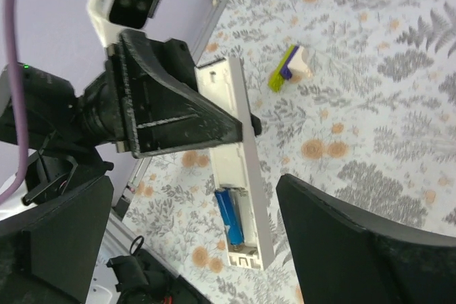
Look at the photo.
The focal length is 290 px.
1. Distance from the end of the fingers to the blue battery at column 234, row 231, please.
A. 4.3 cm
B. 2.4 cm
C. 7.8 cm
C
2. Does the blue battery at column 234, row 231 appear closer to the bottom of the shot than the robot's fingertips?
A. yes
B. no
A
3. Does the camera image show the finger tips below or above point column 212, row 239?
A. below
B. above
B
